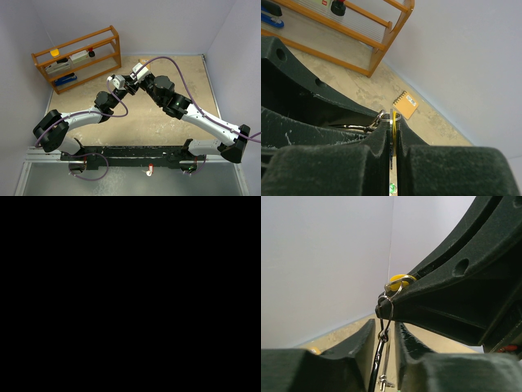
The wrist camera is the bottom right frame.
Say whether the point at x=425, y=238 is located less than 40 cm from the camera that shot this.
No
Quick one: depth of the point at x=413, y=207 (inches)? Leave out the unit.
27.4
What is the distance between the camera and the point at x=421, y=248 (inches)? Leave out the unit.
28.1
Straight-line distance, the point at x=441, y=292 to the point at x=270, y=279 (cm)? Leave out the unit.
55.1
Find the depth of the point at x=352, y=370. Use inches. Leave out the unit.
1.8
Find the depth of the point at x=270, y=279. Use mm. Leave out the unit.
472
